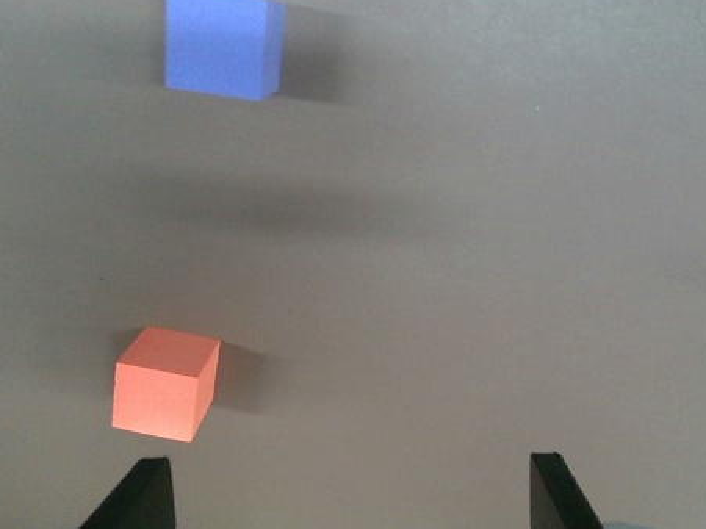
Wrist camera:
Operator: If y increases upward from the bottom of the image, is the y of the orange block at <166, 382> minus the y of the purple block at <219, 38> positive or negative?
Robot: negative
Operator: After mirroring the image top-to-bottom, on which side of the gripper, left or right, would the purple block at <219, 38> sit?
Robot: left
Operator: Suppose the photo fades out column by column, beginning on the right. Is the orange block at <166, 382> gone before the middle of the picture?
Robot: no
